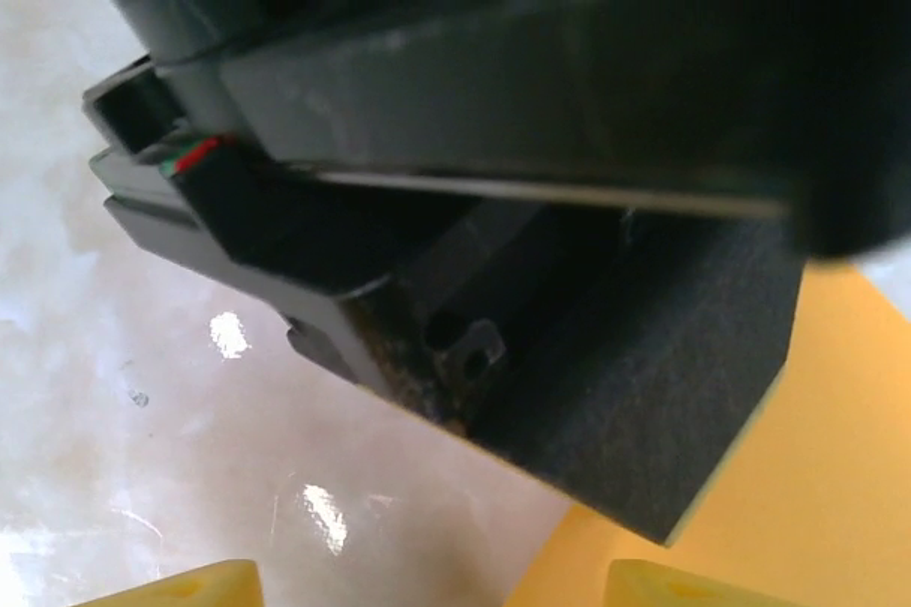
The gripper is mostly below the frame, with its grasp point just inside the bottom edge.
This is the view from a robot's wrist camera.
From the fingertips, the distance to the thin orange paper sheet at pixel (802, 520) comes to 12.7 cm.
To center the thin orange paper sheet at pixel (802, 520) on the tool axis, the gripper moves 10.4 cm right and 3.9 cm down.
